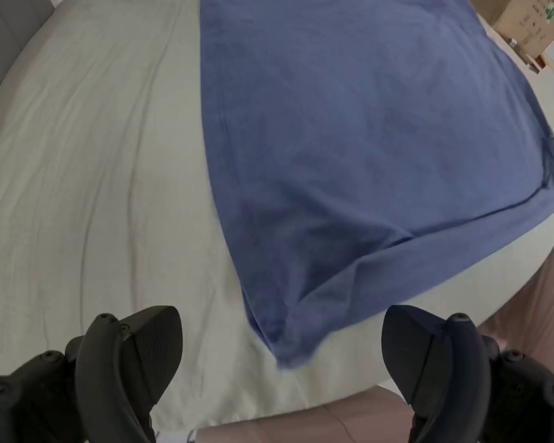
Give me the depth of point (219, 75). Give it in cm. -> 17.3
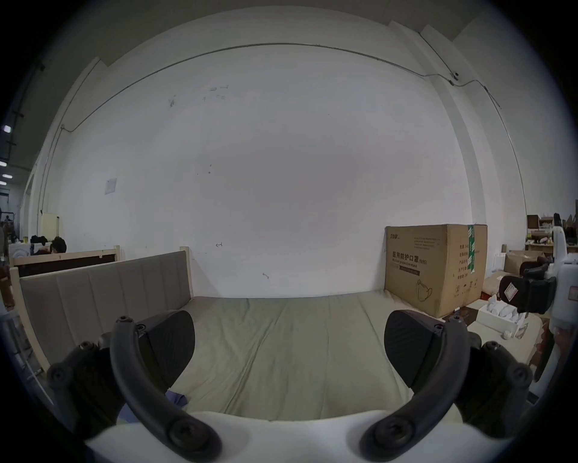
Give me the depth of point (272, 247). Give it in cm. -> 117.9
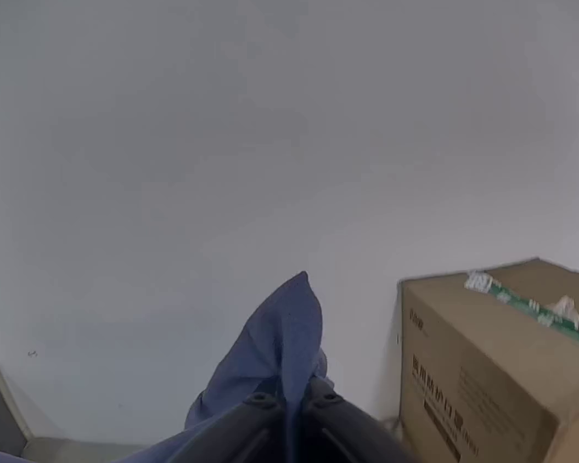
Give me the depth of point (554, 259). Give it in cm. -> 86.5
